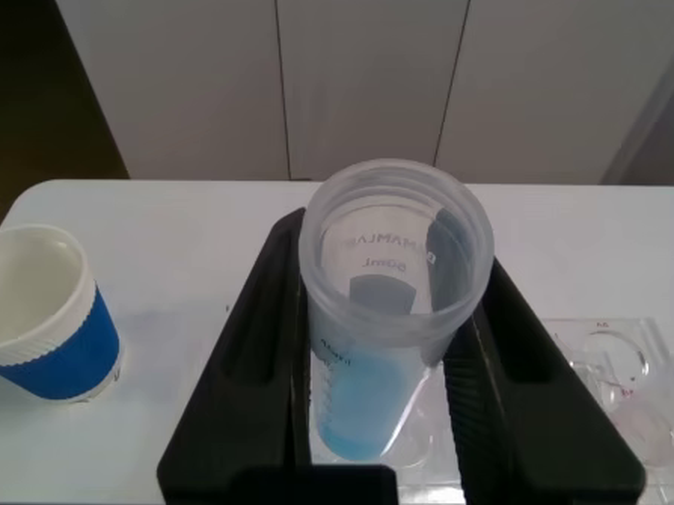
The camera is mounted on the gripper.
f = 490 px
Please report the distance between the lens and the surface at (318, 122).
1.189 m or so.
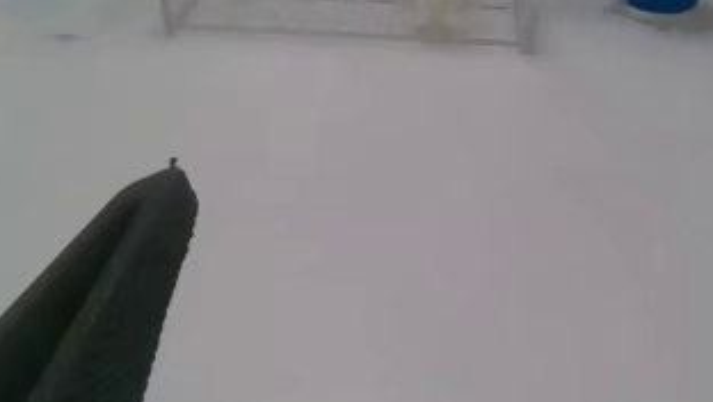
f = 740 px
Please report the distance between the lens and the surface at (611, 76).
0.453 m or so.
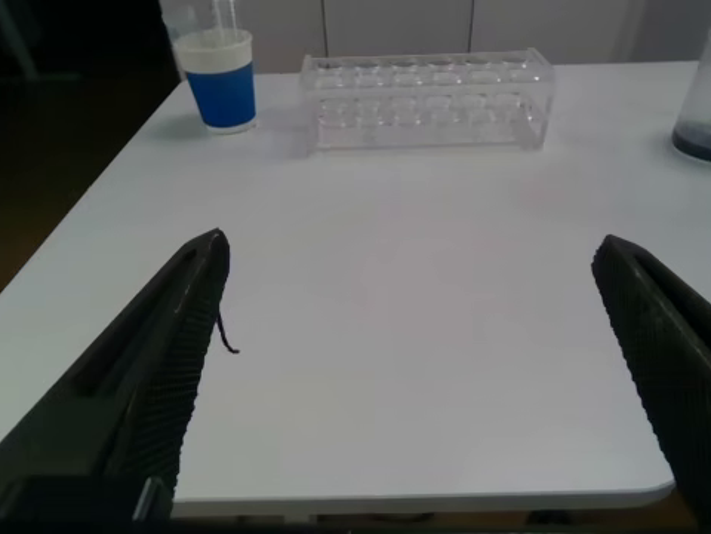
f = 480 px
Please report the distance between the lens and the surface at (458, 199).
0.408 m or so.
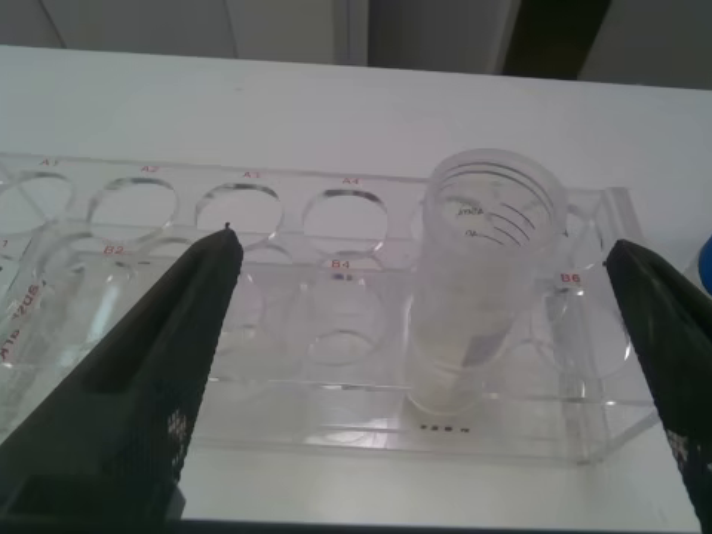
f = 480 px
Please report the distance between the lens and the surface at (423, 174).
0.269 m or so.
